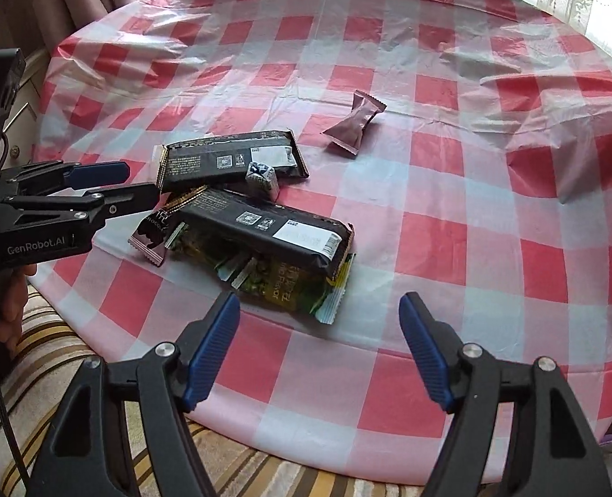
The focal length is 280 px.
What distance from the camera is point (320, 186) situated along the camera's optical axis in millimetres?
232

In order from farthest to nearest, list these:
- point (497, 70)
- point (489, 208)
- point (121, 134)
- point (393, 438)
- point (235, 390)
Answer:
point (121, 134)
point (497, 70)
point (489, 208)
point (235, 390)
point (393, 438)

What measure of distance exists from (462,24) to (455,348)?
0.452 meters

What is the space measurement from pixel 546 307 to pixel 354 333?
0.531ft

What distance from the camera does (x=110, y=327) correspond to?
18.3cm

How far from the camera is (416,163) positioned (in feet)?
0.775

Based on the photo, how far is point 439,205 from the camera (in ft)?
0.695

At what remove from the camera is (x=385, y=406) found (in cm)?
14.8

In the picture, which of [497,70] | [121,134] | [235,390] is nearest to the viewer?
[235,390]

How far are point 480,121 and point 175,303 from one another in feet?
1.183

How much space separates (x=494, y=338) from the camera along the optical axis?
15.6 cm

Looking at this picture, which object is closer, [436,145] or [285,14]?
[436,145]

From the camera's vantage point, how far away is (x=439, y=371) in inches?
2.78

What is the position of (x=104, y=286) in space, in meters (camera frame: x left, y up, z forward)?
(0.184, -0.039, 0.204)

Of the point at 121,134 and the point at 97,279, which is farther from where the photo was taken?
the point at 121,134

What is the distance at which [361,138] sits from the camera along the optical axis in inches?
10.13

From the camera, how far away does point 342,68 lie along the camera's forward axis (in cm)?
31.2

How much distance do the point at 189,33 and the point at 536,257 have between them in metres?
0.624

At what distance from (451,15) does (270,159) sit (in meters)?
0.374

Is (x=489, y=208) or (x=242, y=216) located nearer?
(x=242, y=216)

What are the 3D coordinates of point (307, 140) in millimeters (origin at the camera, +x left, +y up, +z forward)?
(-1, 107, 261)

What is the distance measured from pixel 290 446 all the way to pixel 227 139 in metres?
0.250

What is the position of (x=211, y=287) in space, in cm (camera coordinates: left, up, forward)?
(7.0, -3.0, 19.6)
